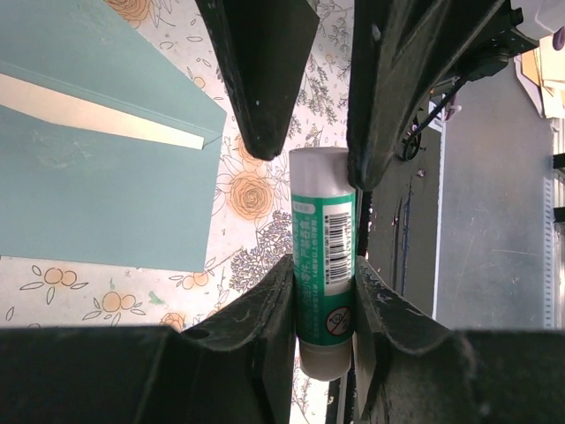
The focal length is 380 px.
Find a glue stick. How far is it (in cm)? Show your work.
Pixel: (324, 225)
Edge pixels: (295, 265), (354, 262)
Size in the image = sqrt((354 - 295)**2 + (265 - 262)**2) = 59 px
Real size ~ 1.8 cm
Distance from the camera = focal length * real size / size in the image = 380 * 1.8 / 59 = 11.6 cm
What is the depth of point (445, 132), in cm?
51.2
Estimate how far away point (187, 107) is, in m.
0.288
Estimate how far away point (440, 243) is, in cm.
48.2
